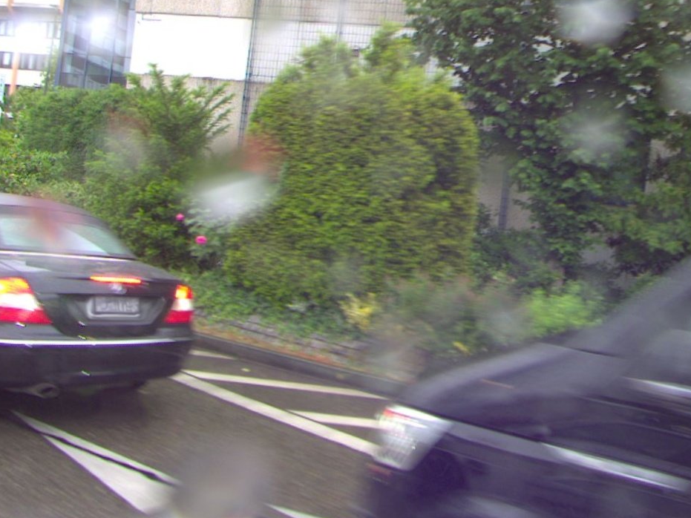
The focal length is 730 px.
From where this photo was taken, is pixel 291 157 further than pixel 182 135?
No

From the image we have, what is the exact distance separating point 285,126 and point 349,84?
978 mm

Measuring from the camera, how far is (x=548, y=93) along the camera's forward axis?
12773mm

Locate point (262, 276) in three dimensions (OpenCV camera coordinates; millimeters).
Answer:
(-992, 202, 9008)

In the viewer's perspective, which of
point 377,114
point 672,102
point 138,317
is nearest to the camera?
point 138,317

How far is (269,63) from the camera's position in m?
19.8

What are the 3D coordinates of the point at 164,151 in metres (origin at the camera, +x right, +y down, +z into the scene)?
(-2.65, -1.54, 11.06)

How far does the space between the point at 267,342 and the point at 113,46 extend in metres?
29.1

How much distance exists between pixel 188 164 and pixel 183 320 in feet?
19.8

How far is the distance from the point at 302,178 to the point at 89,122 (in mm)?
12693

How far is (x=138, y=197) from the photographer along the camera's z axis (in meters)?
10.9

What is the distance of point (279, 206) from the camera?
347 inches

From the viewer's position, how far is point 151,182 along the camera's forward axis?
37.8ft

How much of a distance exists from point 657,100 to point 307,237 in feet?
25.4

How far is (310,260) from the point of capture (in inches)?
343

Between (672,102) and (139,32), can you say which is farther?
(139,32)

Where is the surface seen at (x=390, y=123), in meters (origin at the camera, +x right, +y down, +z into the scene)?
(0.51, -1.46, 8.15)

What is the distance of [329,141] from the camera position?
846cm

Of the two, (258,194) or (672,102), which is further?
(672,102)

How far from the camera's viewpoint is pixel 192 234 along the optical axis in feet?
32.1

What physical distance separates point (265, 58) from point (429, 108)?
12.3 metres

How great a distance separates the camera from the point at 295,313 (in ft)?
29.1

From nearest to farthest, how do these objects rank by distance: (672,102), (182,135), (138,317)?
1. (138,317)
2. (182,135)
3. (672,102)
